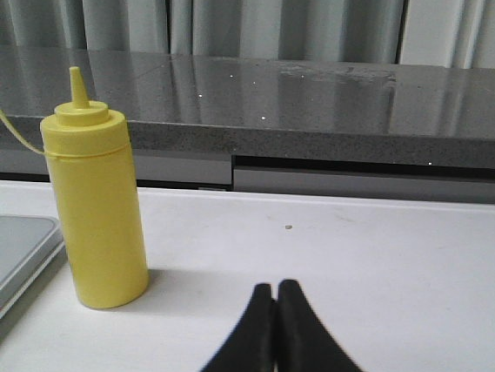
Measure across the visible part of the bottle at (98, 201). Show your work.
Actual span ≈ 17.6 cm
Edge pixels: (57, 106), (140, 295)
Apparent span = √((140 - 57)² + (295 - 106)²) = 206 px
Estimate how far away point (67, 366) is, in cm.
31.9
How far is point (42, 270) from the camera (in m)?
0.418
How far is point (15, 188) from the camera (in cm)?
59.8
